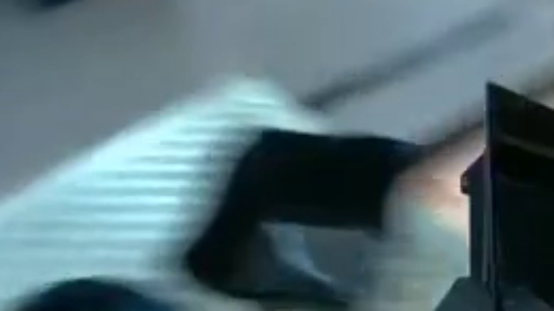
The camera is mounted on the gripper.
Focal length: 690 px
Q1. depth from camera for the surface at (356, 56)
I need it in meters. Digits only.
A1. 2.22

Q2. Give me the range from the camera to the surface at (103, 3). I need it in meters. Digits only.
A2. 2.73

Q3. Which is nearest the camera out of the surface at (203, 256) and the surface at (523, 299)?
A3. surface at (523, 299)

Q4. Now determine: the surface at (145, 82) or the surface at (152, 139), which is farther from the camera?
A4. surface at (145, 82)

Q5. From this vantage point, how far off is the surface at (408, 52) in meters? Digits only.
A5. 2.20

